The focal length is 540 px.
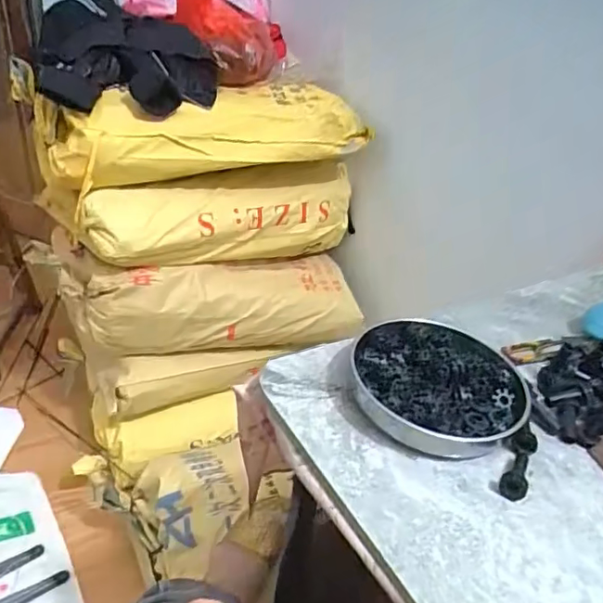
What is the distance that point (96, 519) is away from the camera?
118.3 cm

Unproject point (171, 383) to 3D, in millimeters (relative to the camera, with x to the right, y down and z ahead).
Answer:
(-279, 176, 1160)

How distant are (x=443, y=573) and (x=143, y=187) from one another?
2.989 ft

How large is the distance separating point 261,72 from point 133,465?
2.894ft

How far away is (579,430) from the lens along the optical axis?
0.432 m

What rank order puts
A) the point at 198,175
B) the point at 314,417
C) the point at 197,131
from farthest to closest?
the point at 198,175, the point at 197,131, the point at 314,417

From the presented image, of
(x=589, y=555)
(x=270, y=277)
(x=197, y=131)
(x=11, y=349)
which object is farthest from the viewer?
(x=11, y=349)

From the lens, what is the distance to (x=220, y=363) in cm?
121.2

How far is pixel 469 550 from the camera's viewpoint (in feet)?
1.107

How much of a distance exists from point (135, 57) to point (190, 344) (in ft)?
1.937

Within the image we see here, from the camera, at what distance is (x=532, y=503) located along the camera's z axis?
371 mm

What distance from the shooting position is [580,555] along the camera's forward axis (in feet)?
1.127

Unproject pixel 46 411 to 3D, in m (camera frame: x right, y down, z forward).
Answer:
(-0.658, 0.284, 1.402)

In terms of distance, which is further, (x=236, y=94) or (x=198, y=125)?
(x=236, y=94)

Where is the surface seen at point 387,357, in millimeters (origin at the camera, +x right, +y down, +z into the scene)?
(72, 47, 455)

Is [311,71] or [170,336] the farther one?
[311,71]

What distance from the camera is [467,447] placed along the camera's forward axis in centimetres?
40.2

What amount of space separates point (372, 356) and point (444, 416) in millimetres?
74

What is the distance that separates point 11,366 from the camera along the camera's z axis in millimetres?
1608

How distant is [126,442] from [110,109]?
2.256 ft

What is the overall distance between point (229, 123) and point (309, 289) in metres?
0.424

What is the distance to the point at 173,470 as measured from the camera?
101.5 cm

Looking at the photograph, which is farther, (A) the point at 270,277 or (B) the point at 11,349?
(B) the point at 11,349
